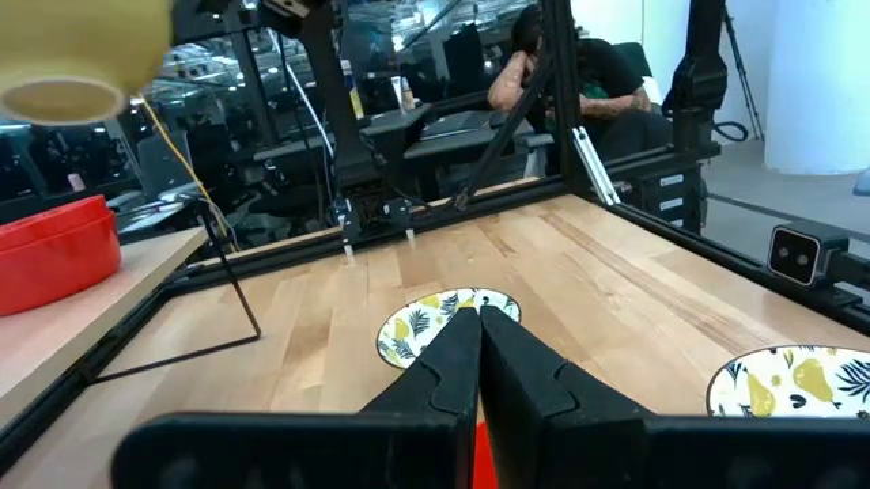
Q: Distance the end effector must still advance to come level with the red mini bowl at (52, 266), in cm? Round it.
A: 20 cm
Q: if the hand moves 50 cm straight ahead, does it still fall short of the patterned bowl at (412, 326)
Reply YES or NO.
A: NO
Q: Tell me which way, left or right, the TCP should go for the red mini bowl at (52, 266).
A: left
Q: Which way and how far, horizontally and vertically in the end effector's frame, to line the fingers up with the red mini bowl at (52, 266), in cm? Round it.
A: left 29 cm, down 7 cm
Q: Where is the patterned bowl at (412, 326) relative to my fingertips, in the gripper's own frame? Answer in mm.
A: left 35 mm, down 147 mm, forward 256 mm
